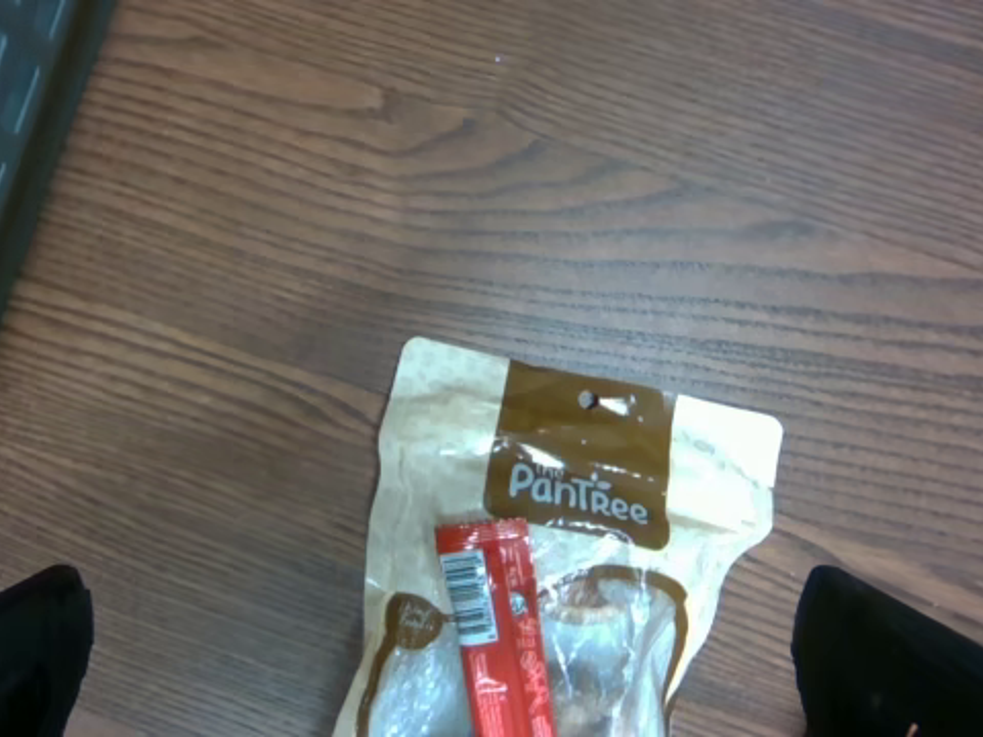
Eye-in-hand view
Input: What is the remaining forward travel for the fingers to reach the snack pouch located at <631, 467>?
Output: The snack pouch located at <631, 467> is 14.4 centimetres ahead.
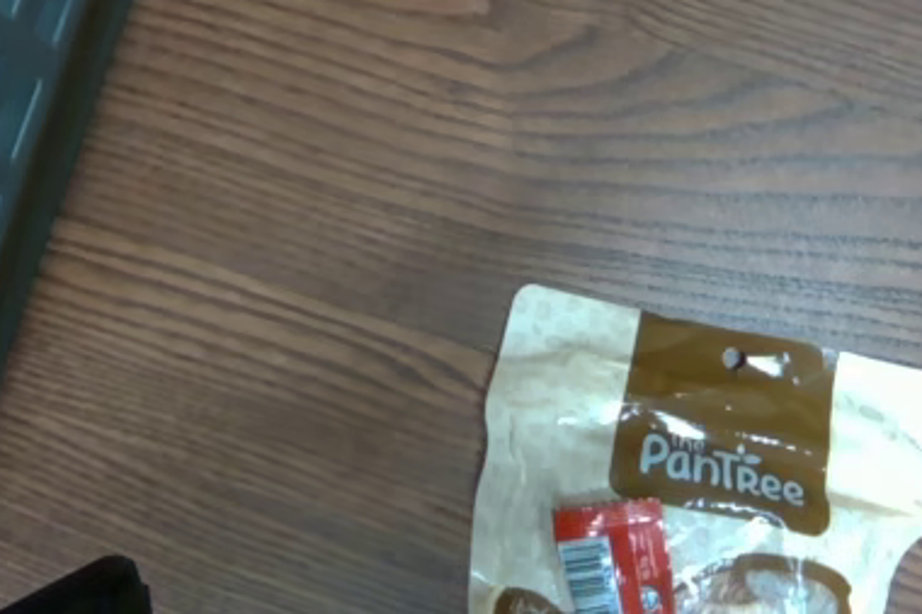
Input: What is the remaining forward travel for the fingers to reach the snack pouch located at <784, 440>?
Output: The snack pouch located at <784, 440> is 14.4 centimetres ahead.
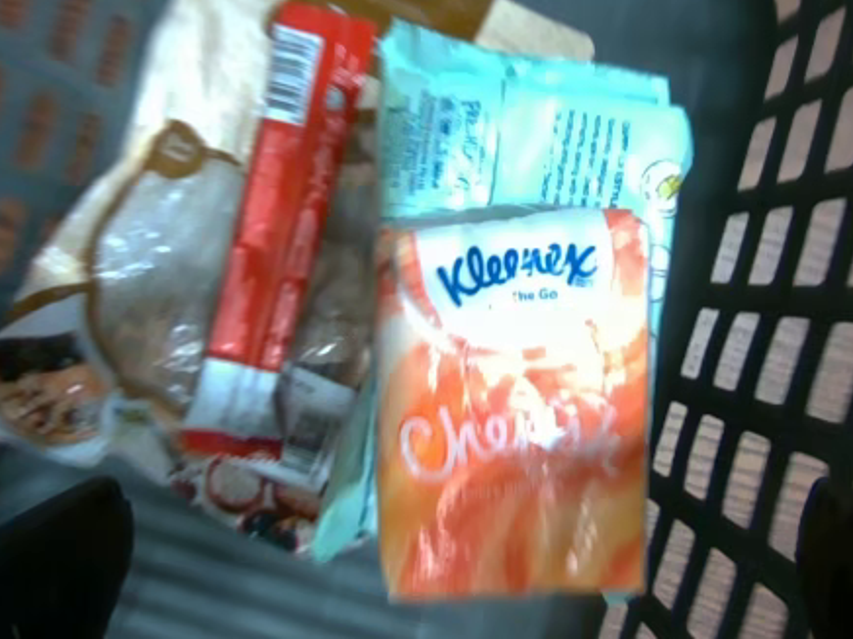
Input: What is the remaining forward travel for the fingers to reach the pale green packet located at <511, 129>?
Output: The pale green packet located at <511, 129> is 7.0 centimetres ahead.
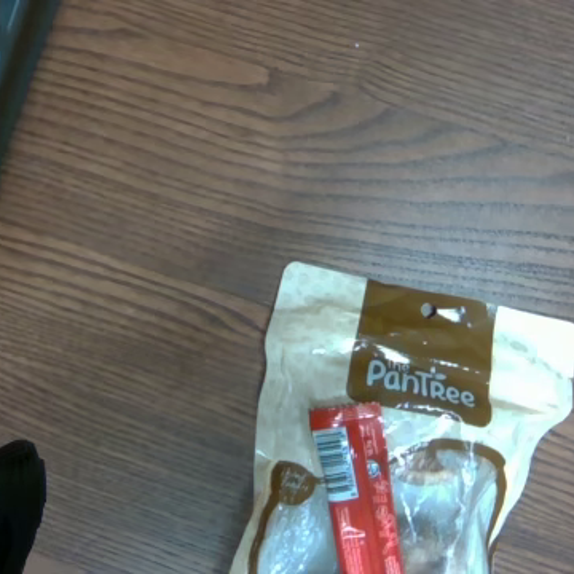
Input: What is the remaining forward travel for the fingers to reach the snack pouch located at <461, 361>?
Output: The snack pouch located at <461, 361> is 14.5 centimetres ahead.
